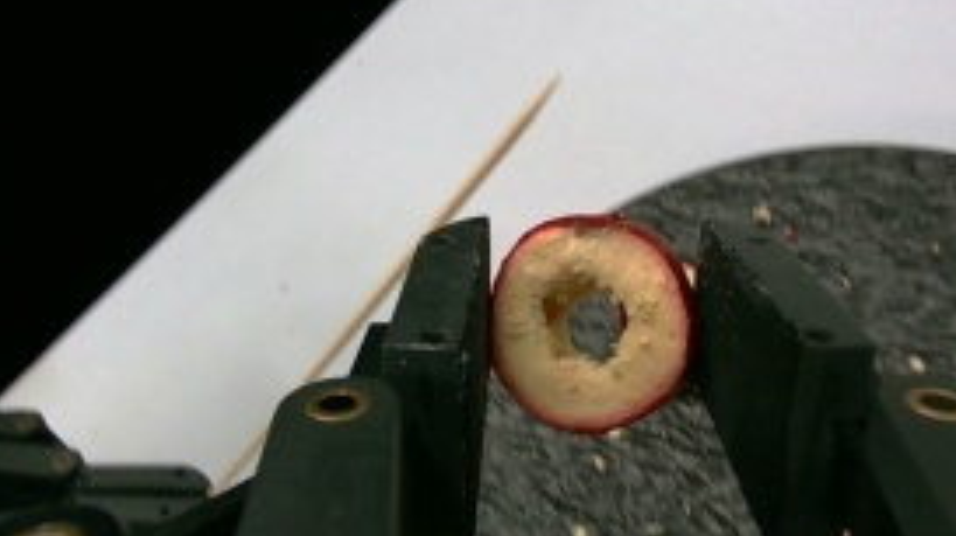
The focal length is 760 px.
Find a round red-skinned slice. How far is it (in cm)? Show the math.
Pixel: (586, 257)
Endpoints: (591, 215), (591, 432)
Span in the image = 432 - 215 = 217 px
Physical span ≈ 2.4 cm
Depth = focal length · physical span / span in the image = 760 · 2.4 / 217 = 8.4 cm
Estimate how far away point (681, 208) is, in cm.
24.0
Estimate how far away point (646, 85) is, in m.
0.327
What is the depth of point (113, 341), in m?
0.428
